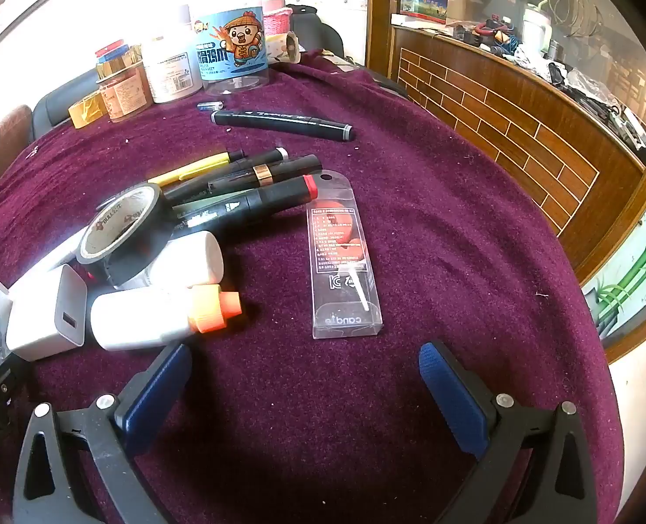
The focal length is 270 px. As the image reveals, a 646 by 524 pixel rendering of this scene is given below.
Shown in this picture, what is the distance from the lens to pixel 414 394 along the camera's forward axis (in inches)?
3.96

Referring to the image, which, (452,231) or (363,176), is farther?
(363,176)

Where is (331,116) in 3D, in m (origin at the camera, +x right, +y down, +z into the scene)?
(0.010, -0.142, 0.237)

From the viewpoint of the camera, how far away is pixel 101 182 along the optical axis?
0.620ft

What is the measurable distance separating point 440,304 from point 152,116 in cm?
39.5

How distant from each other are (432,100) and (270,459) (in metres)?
1.104

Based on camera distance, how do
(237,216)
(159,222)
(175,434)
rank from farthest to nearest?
1. (237,216)
2. (159,222)
3. (175,434)

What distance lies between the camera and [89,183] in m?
0.190

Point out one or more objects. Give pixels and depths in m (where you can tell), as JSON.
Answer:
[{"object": "lone black marker", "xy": [281, 120], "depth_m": 0.216}, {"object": "clear candle package", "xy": [340, 258]}, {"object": "charger", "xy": [47, 314]}, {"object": "wooden counter", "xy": [514, 123], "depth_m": 0.537}, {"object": "orange cap", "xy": [207, 309], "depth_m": 0.101}]

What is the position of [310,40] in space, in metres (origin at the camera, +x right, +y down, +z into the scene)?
(-0.036, -1.107, 1.013)

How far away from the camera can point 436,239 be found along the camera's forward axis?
0.152 meters

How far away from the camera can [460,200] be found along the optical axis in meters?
0.174

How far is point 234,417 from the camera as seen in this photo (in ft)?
0.303

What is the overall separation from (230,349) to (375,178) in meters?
0.147

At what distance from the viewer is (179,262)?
0.110 metres

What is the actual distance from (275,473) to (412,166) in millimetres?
213

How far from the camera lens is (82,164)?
0.218 m

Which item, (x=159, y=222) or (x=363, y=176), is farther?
(x=363, y=176)
